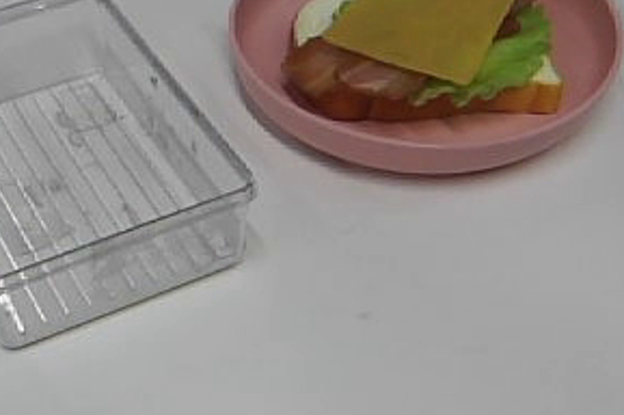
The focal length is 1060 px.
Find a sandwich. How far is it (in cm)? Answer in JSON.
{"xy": [435, 39], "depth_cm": 54.7}
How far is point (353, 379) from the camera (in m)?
0.45
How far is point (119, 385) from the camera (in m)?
0.46
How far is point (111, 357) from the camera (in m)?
0.47
